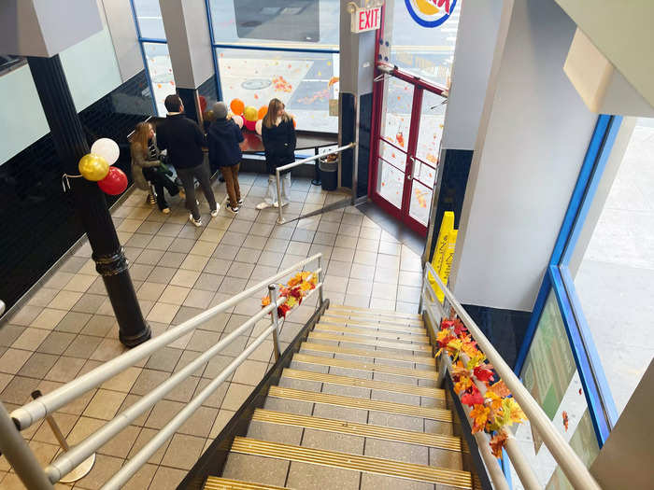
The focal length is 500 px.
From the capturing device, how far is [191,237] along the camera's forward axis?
665cm

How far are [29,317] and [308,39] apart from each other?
500 cm

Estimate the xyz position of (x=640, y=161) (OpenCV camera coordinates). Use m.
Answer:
(1.73, -0.46, 2.74)

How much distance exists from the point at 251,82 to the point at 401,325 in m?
4.54

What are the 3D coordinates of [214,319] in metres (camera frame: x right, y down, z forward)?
(-1.23, 0.82, 5.43)

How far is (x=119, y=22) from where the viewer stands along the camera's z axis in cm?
680

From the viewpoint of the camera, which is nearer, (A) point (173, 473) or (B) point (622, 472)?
(B) point (622, 472)

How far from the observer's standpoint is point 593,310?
9.76 ft

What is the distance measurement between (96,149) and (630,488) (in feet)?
13.2

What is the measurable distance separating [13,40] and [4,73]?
2620 millimetres

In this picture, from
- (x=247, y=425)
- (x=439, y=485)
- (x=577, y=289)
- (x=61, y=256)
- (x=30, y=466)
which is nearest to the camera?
(x=30, y=466)

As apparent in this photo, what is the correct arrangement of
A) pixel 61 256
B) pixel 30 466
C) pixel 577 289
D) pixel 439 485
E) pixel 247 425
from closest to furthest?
pixel 30 466, pixel 439 485, pixel 247 425, pixel 577 289, pixel 61 256

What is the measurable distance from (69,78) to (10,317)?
2.88 metres

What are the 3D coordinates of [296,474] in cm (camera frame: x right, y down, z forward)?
(-14, 109, 237)

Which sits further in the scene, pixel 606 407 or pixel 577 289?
pixel 577 289

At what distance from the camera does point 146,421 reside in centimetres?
420

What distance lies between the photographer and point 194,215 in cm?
684

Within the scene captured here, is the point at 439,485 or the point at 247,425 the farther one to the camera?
the point at 247,425

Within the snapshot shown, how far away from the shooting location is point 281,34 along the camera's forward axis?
23.3 feet

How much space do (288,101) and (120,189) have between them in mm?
4150

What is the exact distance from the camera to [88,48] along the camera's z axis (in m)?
6.26

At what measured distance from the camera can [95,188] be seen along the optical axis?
394 centimetres

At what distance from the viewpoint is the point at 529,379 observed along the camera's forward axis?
3896 mm
